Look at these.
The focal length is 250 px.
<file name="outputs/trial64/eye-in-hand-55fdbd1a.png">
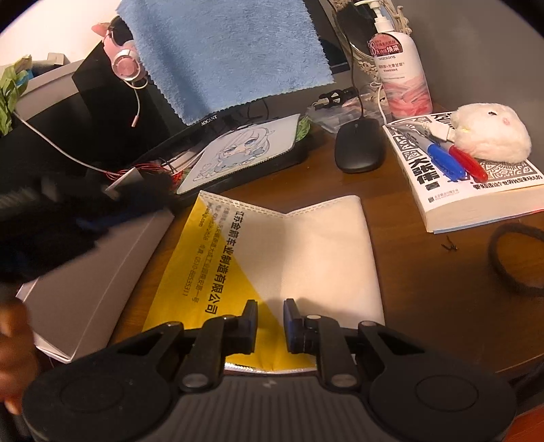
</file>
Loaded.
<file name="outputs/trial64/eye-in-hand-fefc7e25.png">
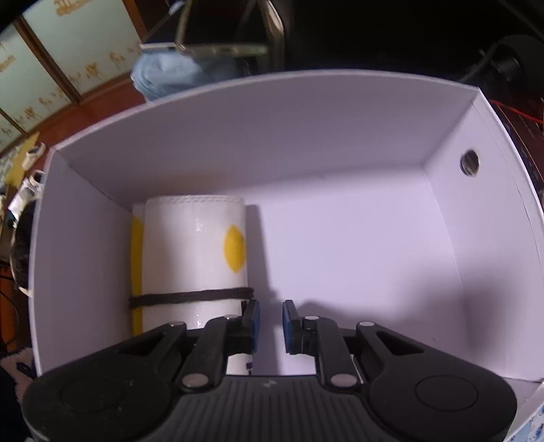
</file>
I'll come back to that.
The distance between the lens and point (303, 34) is 18.1 centimetres.
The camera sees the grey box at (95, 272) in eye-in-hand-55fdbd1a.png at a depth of 25.3 centimetres.
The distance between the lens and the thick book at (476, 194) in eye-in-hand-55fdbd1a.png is 13.0 centimetres.
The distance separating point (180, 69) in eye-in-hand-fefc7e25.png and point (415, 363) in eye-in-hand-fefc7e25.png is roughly 30.7 centimetres.
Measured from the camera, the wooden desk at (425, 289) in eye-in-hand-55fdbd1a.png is 13.7 centimetres away.
